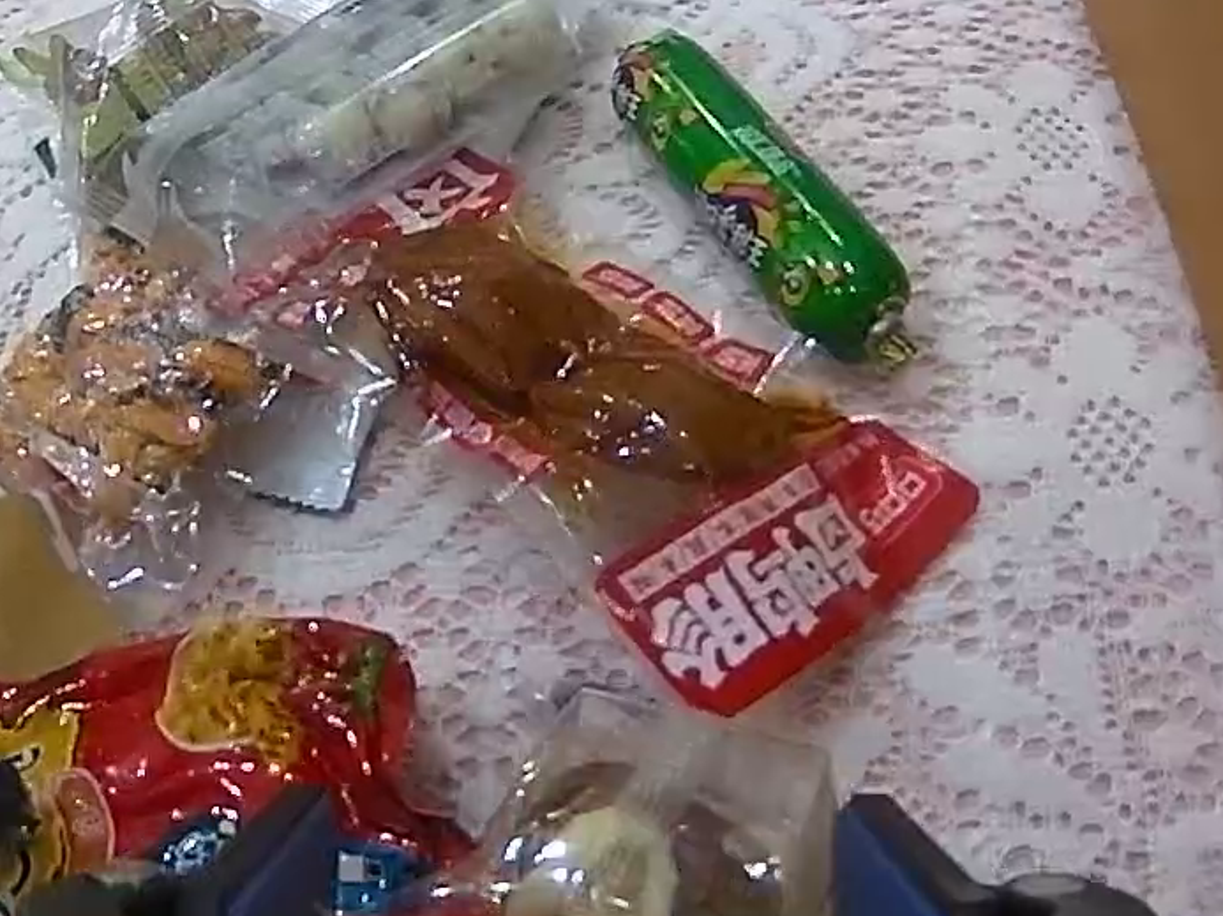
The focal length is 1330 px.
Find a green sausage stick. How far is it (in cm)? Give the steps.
Position in the image: (763, 195)
Edges: (723, 241), (813, 164)
Apparent size = √((813 − 723)² + (241 − 164)²) = 118 px
True size ≈ 2.1 cm
Depth = focal length × true size / apparent size = 1330 × 2.1 / 118 = 23.7 cm
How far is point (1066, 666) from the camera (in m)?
0.191
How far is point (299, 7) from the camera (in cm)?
32.5
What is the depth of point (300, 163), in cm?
23.6
